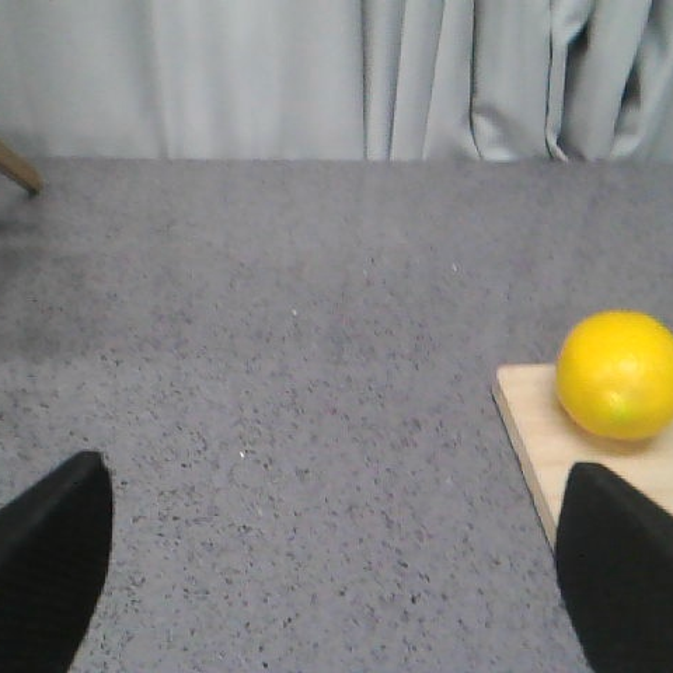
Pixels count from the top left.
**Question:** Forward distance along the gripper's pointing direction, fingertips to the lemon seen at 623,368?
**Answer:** 215 mm.

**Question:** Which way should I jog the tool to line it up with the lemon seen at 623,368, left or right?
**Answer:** Right.

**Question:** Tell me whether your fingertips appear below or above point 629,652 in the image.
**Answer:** Above.

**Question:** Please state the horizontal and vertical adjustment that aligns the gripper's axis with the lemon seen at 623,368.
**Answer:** Right: 144 mm, down: 78 mm.

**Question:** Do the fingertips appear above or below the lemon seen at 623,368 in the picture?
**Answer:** Below.

